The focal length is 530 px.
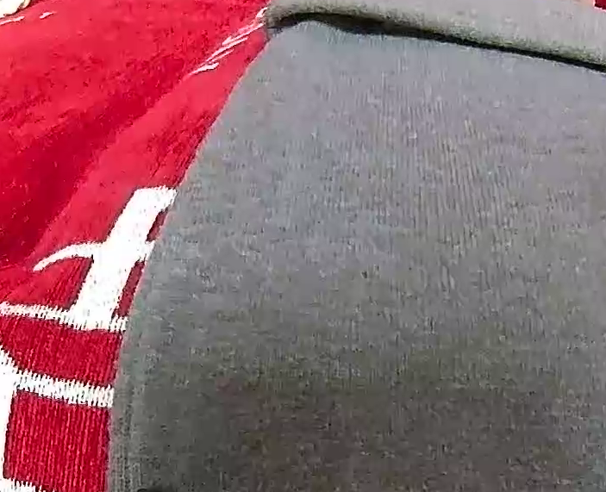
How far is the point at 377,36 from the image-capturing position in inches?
9.31

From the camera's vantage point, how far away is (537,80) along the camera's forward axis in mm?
201

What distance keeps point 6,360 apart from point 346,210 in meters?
0.103

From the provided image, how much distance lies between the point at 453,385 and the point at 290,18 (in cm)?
20.7

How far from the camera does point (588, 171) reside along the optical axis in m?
0.153

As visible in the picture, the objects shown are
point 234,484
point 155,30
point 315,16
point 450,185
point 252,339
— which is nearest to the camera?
point 234,484

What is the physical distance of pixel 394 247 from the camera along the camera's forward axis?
0.133 m

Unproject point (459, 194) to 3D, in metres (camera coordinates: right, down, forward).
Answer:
(0.043, -0.015, 0.146)

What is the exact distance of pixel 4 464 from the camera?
0.111 m

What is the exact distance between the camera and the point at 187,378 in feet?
0.372

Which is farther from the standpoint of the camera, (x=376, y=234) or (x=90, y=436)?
(x=376, y=234)

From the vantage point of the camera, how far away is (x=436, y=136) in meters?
0.168

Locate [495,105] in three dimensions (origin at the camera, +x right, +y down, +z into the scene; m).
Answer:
(0.068, -0.054, 0.183)

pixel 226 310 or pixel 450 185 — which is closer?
pixel 226 310

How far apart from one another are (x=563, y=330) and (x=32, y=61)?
34.3cm

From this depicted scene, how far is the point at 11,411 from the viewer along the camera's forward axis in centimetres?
11.8

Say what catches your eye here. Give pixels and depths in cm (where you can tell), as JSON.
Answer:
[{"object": "thick band", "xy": [568, 40]}, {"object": "grey knit garment", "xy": [482, 315], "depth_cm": 11.7}]

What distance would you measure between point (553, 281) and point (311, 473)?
76 mm
